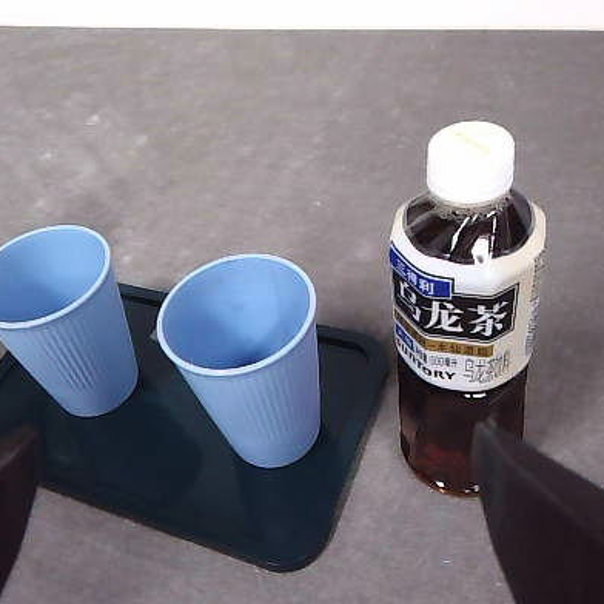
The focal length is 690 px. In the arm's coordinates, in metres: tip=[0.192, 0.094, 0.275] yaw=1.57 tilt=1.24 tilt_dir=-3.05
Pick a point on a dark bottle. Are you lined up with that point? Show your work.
Dark bottle: at (463, 315)
Where the gripper would land if it went straight down: below the image
Gap right in the image ≈ 0.058 m
Gap up in the image ≈ 0.125 m
Image right, in the arm's axes = (cos(yaw), sin(yaw)) = (cos(1.57), sin(1.57)) = (0.001, 1.000)
Image up, in the arm's axes = (-sin(yaw), cos(yaw)) = (-1.000, 0.001)
Move = gap right × image right + gap up × image up = 0.058 × (0.001, 1.000) + 0.125 × (-1.000, 0.001) = (-0.125, 0.058) m
Goal = tip + move = (0.192, 0.094) + (-0.125, 0.058) = (0.067, 0.152) m
Length of the move = √((-0.125)² + 0.058²) = 0.138 m
Lined up (within 0.02 m)? 0.138 ≥ 0.02, so no
